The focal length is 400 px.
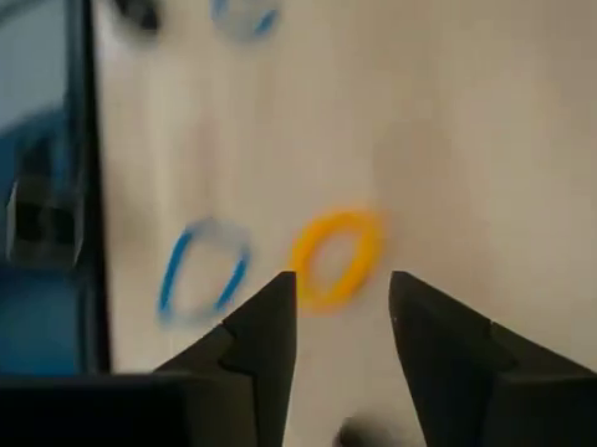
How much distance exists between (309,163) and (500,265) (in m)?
0.11

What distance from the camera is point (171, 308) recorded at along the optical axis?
0.25 meters

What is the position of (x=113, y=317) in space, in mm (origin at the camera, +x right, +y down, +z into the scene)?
(-122, 62, 270)

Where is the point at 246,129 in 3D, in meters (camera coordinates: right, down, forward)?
(-0.031, -0.057, 0.248)

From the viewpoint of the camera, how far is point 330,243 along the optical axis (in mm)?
216

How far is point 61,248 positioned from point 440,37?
256 mm

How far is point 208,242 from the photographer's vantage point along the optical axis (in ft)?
0.81

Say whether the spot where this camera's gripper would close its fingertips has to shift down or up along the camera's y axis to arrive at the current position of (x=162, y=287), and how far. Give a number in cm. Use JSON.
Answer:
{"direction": "down", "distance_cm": 2.2}

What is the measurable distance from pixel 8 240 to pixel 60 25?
198 millimetres

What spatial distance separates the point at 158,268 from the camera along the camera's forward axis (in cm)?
26.0

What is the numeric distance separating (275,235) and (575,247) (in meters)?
0.15

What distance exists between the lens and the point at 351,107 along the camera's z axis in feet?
0.73

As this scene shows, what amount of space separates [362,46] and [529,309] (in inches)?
6.35

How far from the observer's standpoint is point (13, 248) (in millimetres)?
234

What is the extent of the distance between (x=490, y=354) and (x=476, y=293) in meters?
0.14

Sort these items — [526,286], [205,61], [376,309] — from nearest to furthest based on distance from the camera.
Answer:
[526,286]
[376,309]
[205,61]

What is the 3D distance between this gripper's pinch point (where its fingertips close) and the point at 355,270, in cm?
10.0

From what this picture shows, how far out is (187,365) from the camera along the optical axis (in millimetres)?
60

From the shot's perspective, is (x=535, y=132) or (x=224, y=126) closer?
(x=535, y=132)

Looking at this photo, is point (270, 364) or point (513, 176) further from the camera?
point (513, 176)

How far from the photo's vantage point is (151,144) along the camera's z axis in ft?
0.91

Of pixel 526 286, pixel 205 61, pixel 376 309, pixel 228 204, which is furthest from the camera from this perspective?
pixel 205 61

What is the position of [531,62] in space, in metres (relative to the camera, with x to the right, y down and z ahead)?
(0.113, -0.078, 0.190)

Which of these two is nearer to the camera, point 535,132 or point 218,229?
point 535,132

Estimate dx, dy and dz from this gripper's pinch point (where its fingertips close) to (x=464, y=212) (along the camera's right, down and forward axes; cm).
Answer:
(6.7, -2.3, 8.5)

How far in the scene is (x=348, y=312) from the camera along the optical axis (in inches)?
8.24

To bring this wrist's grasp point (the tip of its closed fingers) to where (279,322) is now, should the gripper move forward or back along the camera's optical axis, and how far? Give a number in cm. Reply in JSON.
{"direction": "back", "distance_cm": 3.3}
